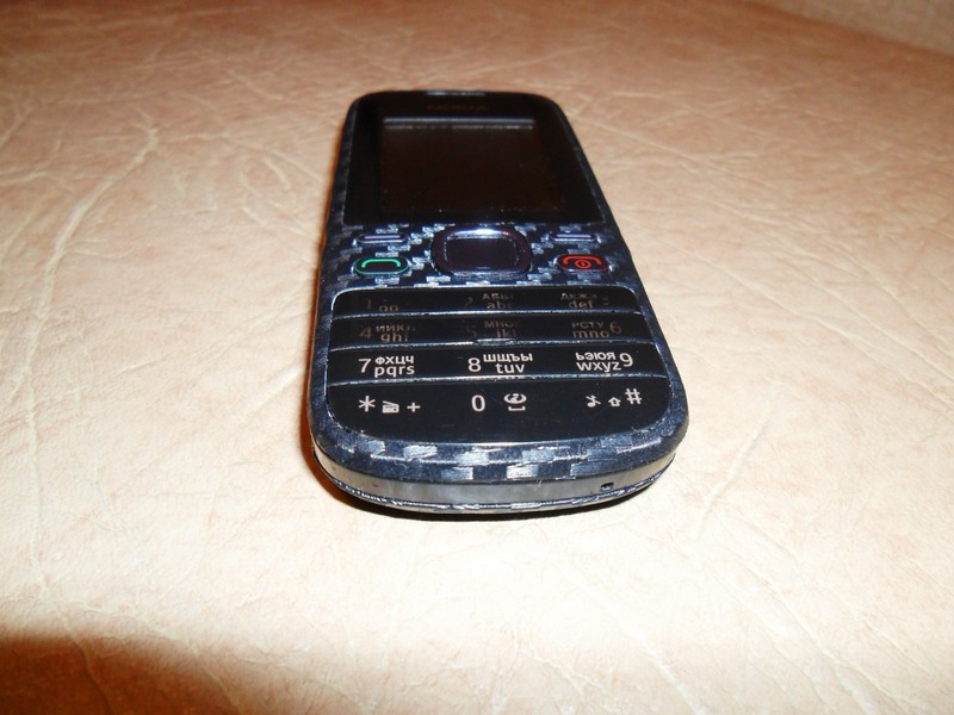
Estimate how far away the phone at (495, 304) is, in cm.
12.3
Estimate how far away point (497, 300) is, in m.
0.116
